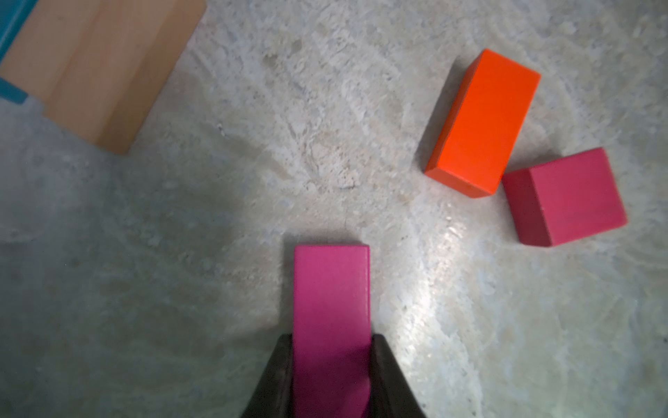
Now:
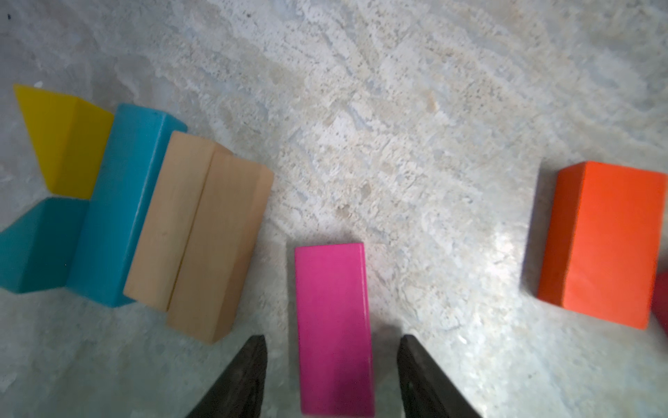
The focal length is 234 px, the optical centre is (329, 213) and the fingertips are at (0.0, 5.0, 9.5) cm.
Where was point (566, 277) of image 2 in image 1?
[445, 143]
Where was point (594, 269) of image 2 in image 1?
[469, 141]
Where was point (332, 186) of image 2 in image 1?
[264, 33]
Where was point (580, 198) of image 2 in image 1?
[471, 82]
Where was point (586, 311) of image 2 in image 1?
[454, 172]
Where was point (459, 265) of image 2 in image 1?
[366, 133]
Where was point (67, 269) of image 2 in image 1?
out of view
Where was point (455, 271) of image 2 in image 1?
[361, 138]
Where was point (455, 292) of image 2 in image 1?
[357, 156]
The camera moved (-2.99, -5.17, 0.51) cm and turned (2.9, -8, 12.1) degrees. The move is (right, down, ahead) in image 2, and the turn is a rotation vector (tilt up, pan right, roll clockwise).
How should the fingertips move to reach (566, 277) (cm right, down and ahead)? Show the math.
In image 1: (445, 143)
Lens distortion: small
Corrected for the turn = (445, 143) rotated by (-2.9, 8, -12.1) degrees = (468, 123)
Disparity in y = 123 − 277 = -154 px
Pixels from centre = 123 − 213 = -90 px
Depth = (focal length × move down − pixels from centre × move ahead) ÷ disparity = (234 × (-5.17) − (-90) × 0.51) ÷ (-154) = (-1209.78 − (-45.9)) ÷ (-154) = -1163.88 ÷ (-154) = 7.6 cm
Right of the camera ≈ 7.8 cm
Down from the camera ≈ 1.9 cm
Offset = (right, down, depth) − fingertips = (7.8, 1.9, 7.6) − (0.0, 5.0, 9.5) = (7.8, -3.1, -1.9) cm
Would closing now pinch that exact spot? no
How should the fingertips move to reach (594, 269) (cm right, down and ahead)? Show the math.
In image 1: (469, 141)
Lens distortion: small
Corrected for the turn = (469, 141) rotated by (-2.9, 8, -12.1) degrees = (495, 114)
Disparity in y = 114 − 269 = -155 px
Pixels from centre = 114 − 213 = -99 px
Depth = (focal length × move down − pixels from centre × move ahead) ÷ disparity = (234 × (-5.17) − (-99) × 0.51) ÷ (-155) = (-1209.78 − (-50.49)) ÷ (-155) = -1159.29 ÷ (-155) = 7.5 cm
Right of the camera = (x − centre x) × depth ÷ focal length = (594 − 329) × 7.5 ÷ 234 = 8.5 cm
Down from the camera = (y − centre y) × depth ÷ focal length = (269 − 213) × 7.5 ÷ 234 = 1.8 cm
Offset = (right, down, depth) − fingertips = (8.5, 1.8, 7.5) − (0.0, 5.0, 9.5) = (8.5, -3.2, -2.0) cm
Would closing now pinch that exact spot? no
